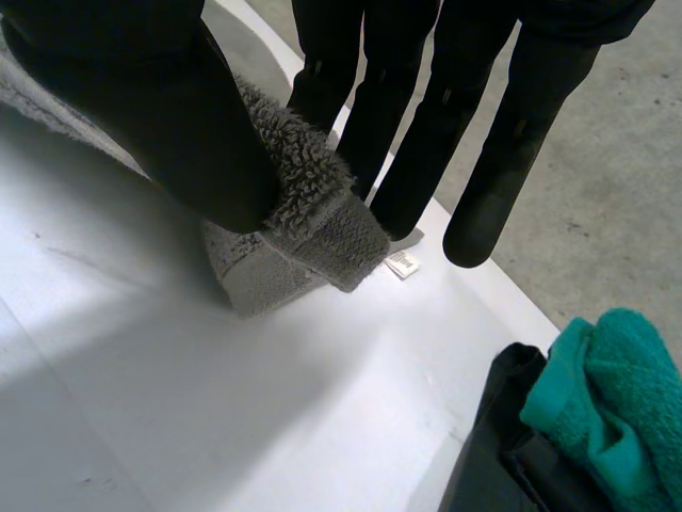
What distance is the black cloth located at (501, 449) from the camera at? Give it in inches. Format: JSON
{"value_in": 10}
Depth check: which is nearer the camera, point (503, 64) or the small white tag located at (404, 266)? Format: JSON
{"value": "small white tag located at (404, 266)"}
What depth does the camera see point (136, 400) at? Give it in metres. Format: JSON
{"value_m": 0.14}
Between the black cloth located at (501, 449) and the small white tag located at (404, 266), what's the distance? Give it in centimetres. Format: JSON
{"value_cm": 16}
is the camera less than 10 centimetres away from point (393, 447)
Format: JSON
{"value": false}
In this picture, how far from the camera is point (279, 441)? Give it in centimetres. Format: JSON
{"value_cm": 17}
